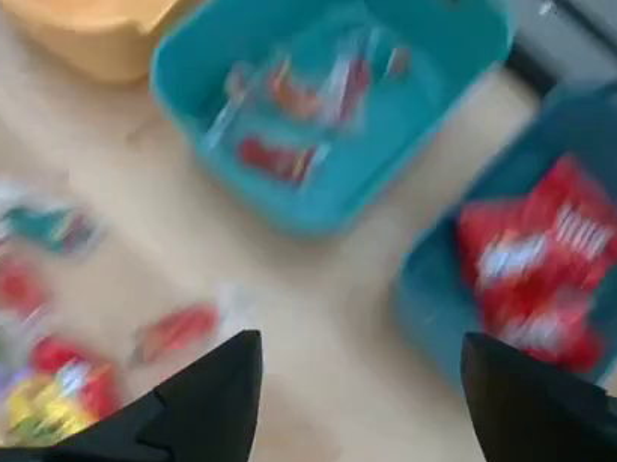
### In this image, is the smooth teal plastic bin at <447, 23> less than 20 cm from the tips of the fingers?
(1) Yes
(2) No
2

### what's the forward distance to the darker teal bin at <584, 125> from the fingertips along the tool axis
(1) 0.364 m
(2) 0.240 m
2

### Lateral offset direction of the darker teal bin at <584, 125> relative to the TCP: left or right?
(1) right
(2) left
1

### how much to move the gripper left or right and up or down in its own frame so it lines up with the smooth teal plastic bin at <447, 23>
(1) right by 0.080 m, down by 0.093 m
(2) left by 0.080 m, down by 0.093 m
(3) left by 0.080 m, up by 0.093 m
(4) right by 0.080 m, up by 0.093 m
4

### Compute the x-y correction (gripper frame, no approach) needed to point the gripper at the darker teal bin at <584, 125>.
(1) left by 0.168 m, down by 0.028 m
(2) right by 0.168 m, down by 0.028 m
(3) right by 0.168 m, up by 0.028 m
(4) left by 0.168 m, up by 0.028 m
3

